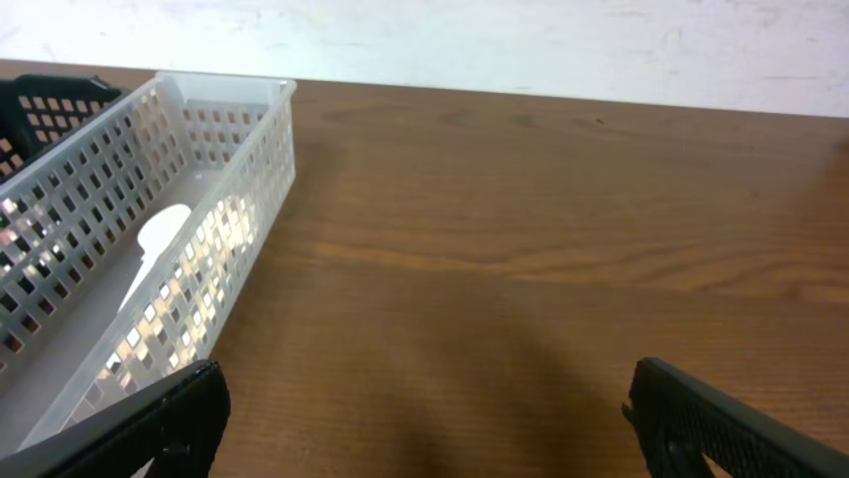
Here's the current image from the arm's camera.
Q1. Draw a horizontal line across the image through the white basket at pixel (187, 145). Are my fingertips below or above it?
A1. below

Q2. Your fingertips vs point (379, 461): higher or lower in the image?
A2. higher

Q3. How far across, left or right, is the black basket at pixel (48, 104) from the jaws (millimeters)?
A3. 312 mm left

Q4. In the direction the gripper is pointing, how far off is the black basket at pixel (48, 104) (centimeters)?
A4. 29.4 cm

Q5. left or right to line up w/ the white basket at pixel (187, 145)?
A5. left

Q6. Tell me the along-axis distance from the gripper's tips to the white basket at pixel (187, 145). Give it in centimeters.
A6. 32.3 cm

